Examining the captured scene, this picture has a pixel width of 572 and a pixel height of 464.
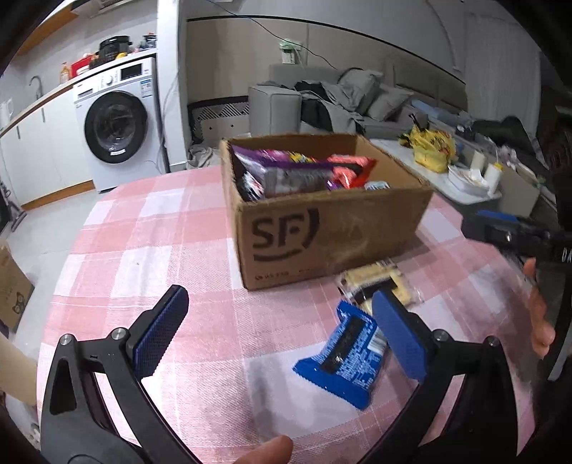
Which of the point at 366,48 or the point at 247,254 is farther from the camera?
the point at 366,48

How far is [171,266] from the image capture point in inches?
11.86

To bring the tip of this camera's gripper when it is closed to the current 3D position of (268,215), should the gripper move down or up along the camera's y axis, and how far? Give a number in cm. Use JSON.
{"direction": "up", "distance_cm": 4.3}

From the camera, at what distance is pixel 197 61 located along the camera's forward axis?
1.57 metres

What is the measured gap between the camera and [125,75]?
3.301ft

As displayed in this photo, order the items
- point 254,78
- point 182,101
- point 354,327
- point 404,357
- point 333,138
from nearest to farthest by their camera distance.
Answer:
point 404,357 < point 354,327 < point 333,138 < point 182,101 < point 254,78

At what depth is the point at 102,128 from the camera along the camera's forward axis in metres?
1.14

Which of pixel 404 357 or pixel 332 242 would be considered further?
pixel 332 242

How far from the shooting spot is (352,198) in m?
0.22

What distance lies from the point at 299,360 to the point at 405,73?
11.504 ft

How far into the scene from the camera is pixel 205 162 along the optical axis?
1.81 m

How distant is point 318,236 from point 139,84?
1671 millimetres

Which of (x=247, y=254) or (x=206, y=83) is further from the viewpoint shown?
(x=206, y=83)

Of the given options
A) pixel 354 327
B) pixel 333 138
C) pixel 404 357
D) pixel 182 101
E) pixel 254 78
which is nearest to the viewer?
pixel 404 357

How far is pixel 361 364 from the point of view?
175 millimetres

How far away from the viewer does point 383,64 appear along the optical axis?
2059 mm

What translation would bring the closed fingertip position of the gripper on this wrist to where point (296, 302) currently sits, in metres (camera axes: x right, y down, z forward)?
(0.022, 0.062, 0.133)

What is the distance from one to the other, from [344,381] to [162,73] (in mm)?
1775

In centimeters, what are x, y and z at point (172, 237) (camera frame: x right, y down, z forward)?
(-18.5, 2.2, 35.1)

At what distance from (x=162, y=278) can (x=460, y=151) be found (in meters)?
2.01

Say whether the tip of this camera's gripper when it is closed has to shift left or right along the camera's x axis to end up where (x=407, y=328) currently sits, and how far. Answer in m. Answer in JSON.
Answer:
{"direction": "right", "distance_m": 0.054}

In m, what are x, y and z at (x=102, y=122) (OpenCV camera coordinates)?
(-1.314, -0.766, 1.119)

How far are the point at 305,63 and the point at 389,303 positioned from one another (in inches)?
99.92

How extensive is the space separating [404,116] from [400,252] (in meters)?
2.50

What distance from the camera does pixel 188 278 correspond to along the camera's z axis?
0.940ft

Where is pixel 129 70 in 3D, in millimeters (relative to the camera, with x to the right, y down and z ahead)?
(-1058, -1093, 995)

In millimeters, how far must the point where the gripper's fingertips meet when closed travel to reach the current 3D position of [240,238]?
96
